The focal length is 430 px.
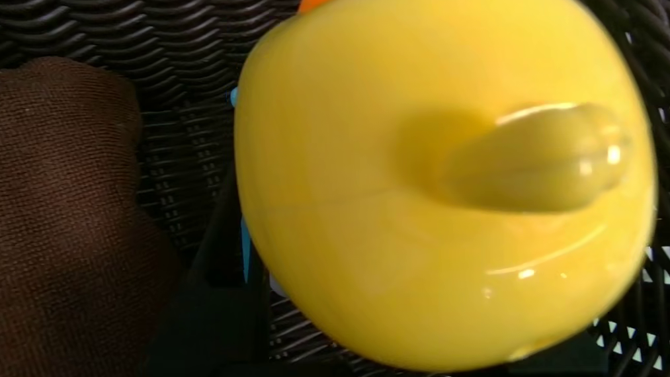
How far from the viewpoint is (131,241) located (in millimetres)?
122

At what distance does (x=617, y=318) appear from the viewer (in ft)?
0.48

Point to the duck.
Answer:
(436, 163)

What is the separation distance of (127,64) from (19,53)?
0.110 feet

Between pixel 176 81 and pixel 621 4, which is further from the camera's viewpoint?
pixel 176 81

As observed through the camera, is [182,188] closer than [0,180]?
No

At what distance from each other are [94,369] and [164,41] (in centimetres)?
10.7

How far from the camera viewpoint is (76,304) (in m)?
0.11

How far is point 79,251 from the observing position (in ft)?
0.37

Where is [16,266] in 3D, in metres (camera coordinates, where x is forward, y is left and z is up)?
(0.103, 0.081, -0.020)

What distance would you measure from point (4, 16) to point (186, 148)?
0.08m

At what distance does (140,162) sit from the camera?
174mm

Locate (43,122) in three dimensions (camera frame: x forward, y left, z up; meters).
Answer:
(0.116, 0.083, 0.019)

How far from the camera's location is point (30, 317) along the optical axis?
10.3 centimetres

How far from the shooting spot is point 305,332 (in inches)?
6.88

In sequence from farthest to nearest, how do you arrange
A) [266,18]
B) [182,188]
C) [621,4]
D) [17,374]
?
[182,188] → [266,18] → [621,4] → [17,374]

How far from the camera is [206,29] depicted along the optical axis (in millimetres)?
150

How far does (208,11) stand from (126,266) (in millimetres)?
88

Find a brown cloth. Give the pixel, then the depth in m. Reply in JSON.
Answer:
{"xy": [14, 228], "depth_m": 0.105}
